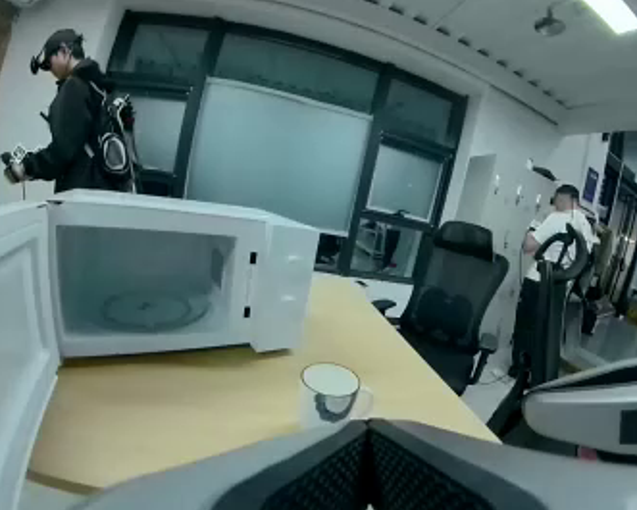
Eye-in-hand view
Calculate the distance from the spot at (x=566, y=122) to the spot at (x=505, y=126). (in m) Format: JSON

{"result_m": 1.06}

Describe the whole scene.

A white microwave stands open on a light wooden table, with a mug nearby and gripper jaws at the bottom edge. A black office chair is beside the table. Two people stand in the background, one near large windows with dark frames and the other on the right in a white top.

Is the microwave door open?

Yes, the microwave door is open.

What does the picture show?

It shows an open white microwave and a mug on a wooden table in a room with two people in the background.

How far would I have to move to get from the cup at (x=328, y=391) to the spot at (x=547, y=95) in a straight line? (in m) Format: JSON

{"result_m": 4.02}

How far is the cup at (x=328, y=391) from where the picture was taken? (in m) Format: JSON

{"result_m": 0.34}

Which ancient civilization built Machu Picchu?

Machu Picchu was built by the Inca civilization.

